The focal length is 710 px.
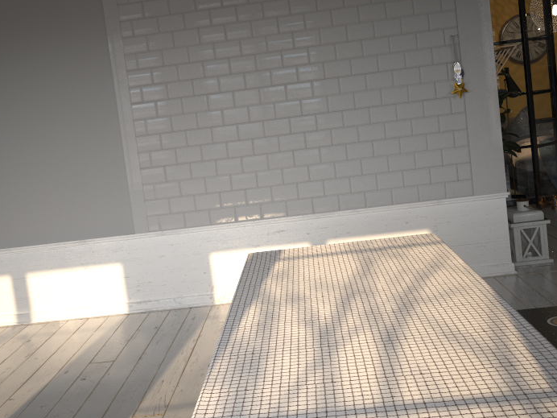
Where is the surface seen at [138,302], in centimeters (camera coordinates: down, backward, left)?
(71, -538, 106)

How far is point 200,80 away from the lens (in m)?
5.11

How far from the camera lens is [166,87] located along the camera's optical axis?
513 cm

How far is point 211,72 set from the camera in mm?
5097

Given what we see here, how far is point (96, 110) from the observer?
5192 millimetres

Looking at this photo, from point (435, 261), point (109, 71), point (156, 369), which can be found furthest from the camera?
point (109, 71)

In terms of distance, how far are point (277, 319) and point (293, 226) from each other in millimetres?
3171

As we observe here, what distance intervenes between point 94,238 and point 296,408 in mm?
4084

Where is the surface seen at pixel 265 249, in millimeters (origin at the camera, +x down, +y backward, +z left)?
(297, -5300, 100)

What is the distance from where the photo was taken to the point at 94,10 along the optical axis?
5087 mm

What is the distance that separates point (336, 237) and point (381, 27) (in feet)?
5.06

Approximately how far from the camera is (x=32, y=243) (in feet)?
17.6

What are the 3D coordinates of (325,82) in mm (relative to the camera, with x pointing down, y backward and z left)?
(-905, -5085, -336)

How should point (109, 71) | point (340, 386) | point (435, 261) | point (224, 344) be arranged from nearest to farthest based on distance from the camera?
point (340, 386) → point (224, 344) → point (435, 261) → point (109, 71)

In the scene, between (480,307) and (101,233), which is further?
(101,233)

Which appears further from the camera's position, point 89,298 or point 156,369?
point 89,298

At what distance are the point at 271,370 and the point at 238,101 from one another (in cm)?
362

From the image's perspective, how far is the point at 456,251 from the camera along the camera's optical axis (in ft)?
17.2

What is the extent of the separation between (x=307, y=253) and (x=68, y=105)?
2945 mm

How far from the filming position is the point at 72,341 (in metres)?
4.82

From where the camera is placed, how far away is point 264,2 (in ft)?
16.5

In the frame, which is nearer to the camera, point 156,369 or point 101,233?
point 156,369

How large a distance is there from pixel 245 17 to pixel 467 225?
7.19ft
